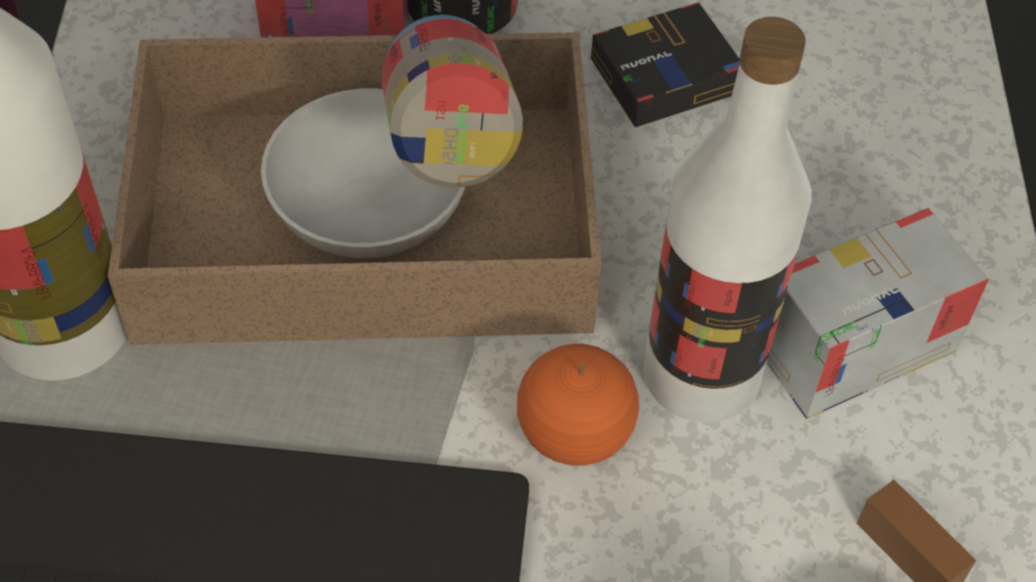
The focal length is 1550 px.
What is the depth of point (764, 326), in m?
0.906
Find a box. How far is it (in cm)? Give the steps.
Position in the image: (873, 311)
Edges: (769, 355), (974, 262)
Apparent size = √((974 − 769)² + (355 − 262)²) = 225 px
Physical size ≈ 13.8 cm
Distance = focal length × physical size / apparent size = 1550 × 13.8 / 225 = 95.1 cm
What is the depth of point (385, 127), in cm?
108.2
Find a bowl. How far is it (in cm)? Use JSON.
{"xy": [350, 180], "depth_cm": 107.8}
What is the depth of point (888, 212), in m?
1.083
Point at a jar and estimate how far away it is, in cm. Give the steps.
Position in the image: (450, 103)
Edges: (389, 123), (509, 78)
Apparent size = √((509 − 389)² + (123 − 78)²) = 128 px
Physical size ≈ 7.7 cm
Distance = focal length × physical size / apparent size = 1550 × 7.7 / 128 = 93.2 cm
